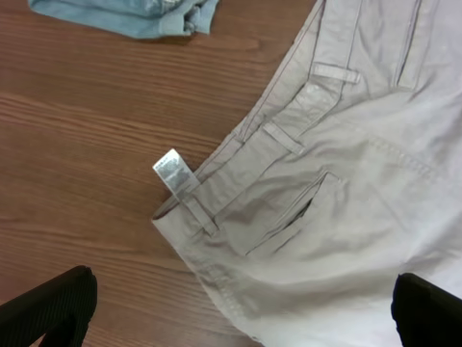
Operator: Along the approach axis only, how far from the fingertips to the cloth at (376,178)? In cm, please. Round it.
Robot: 25 cm more.
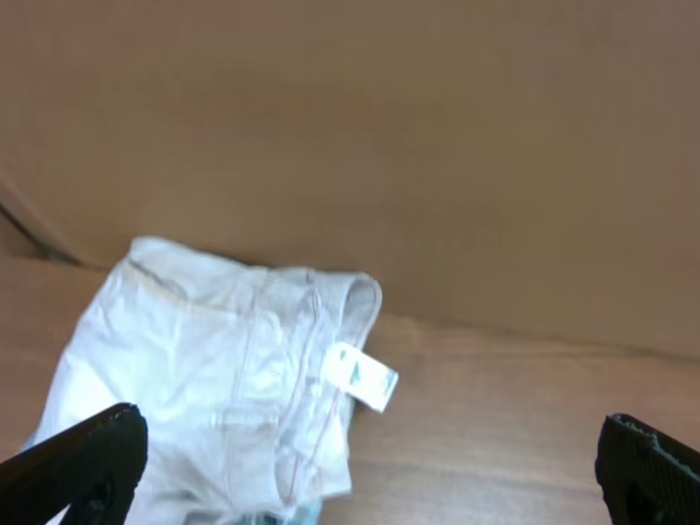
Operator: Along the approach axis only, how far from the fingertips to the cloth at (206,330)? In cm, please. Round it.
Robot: 30 cm more.
